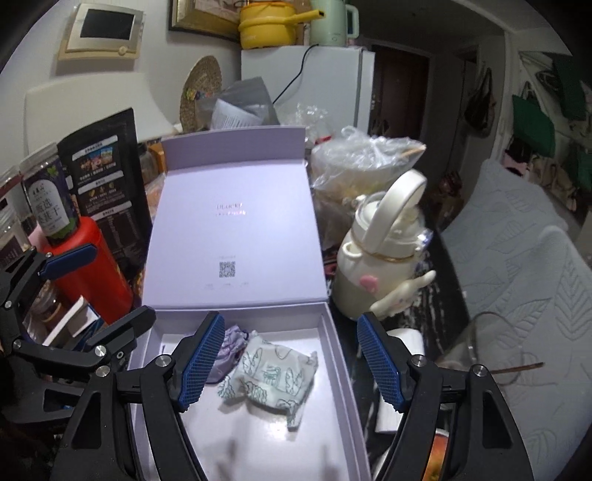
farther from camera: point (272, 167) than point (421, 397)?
Yep.
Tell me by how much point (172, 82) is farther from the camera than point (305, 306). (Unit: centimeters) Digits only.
22.4
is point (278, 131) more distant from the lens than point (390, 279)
Yep.
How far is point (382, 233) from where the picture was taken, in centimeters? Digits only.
19.4
